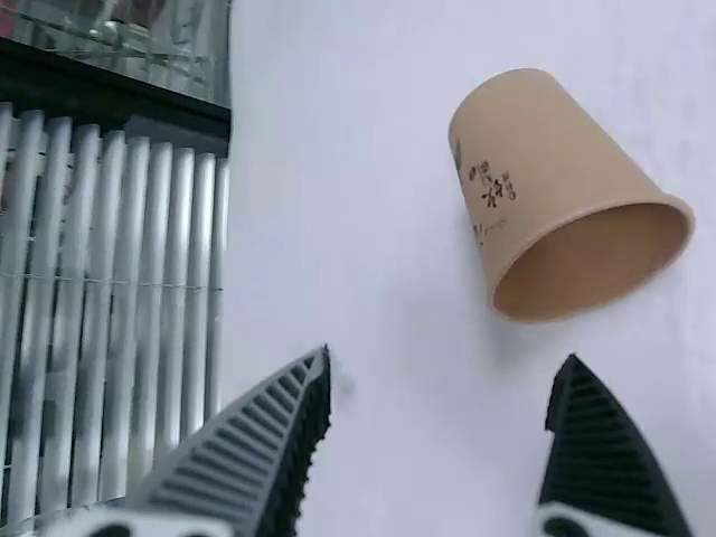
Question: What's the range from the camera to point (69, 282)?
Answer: 19.7 inches

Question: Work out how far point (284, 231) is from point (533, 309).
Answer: 10.4 inches

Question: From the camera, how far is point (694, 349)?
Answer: 7.3 inches

